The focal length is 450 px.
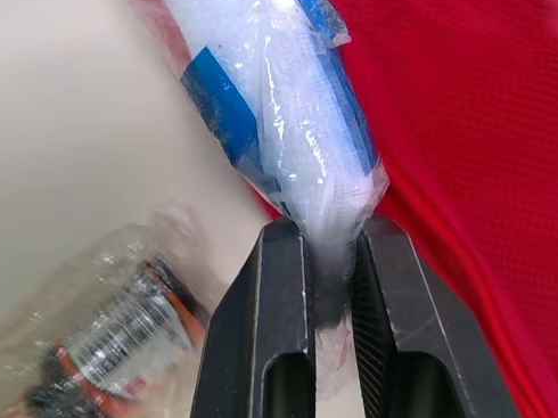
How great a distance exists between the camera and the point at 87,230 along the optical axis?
0.126 meters

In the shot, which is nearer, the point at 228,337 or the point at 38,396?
the point at 228,337

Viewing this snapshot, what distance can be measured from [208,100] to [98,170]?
0.175 feet

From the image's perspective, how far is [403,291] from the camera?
0.066 metres

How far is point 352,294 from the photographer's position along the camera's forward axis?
82 millimetres

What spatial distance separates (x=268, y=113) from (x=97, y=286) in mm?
75

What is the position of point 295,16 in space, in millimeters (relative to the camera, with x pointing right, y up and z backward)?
(3, 40, -92)

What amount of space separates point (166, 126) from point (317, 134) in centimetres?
6.8

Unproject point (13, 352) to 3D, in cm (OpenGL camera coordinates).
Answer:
(-7.0, -3.8, -11.6)

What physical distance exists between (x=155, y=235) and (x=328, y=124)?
0.070 metres

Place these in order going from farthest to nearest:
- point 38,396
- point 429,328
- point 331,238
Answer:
1. point 38,396
2. point 331,238
3. point 429,328

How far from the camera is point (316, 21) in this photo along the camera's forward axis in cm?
9.4

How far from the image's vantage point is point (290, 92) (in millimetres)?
87

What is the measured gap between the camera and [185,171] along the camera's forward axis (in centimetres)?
13.7

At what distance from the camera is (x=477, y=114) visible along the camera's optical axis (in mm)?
156

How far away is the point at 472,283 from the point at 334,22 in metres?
0.093

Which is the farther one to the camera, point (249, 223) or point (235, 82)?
point (249, 223)

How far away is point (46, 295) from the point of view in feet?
0.396

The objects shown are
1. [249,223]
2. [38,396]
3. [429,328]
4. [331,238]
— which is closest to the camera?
[429,328]

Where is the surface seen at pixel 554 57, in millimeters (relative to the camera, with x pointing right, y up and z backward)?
(108, 59, -172)

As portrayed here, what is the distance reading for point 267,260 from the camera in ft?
0.235

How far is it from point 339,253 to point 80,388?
0.257 feet

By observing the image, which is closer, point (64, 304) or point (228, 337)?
point (228, 337)
